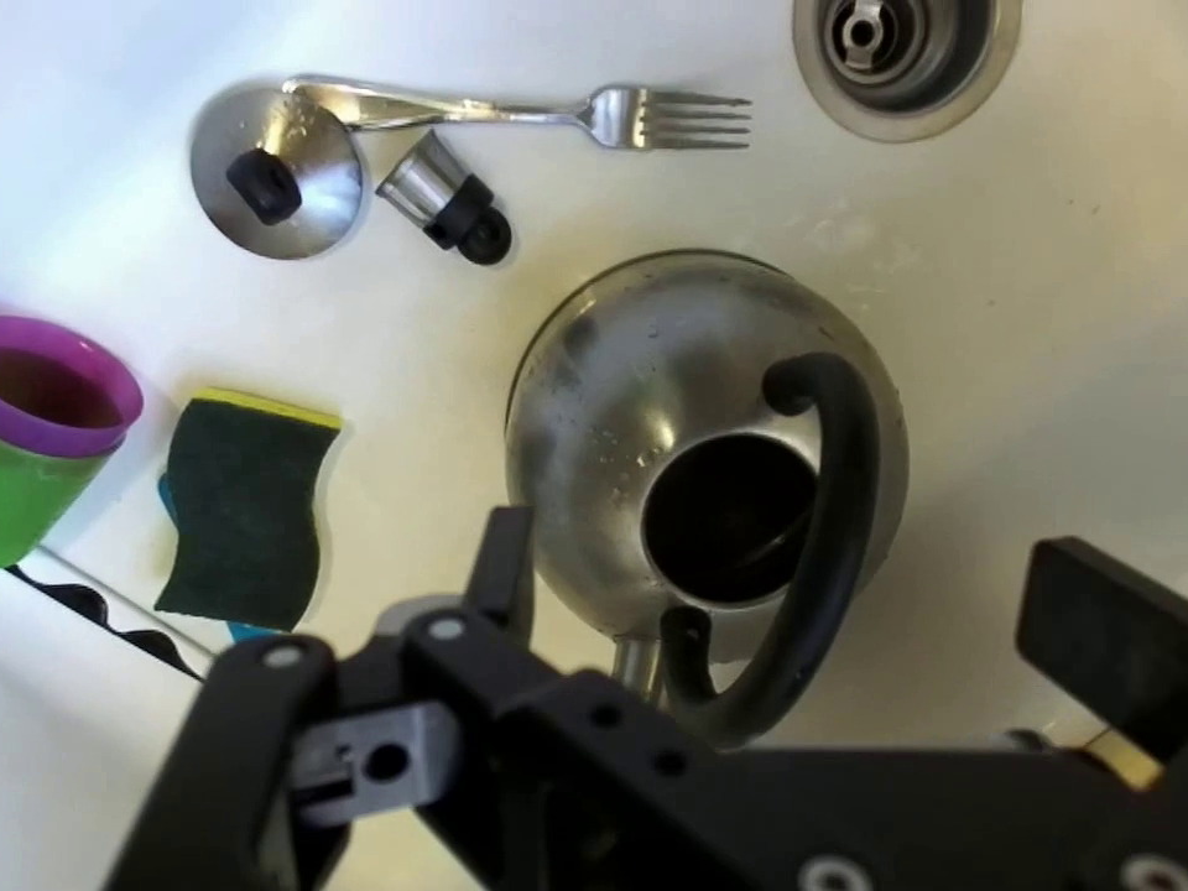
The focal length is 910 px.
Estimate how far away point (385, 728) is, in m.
0.112
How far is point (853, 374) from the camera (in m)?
0.300
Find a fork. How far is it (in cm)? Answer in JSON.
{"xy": [610, 118], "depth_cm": 42.2}
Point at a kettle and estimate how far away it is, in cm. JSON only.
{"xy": [590, 421], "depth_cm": 36.7}
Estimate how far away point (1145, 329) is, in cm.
47.1
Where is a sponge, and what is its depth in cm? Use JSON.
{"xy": [245, 507], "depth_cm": 44.9}
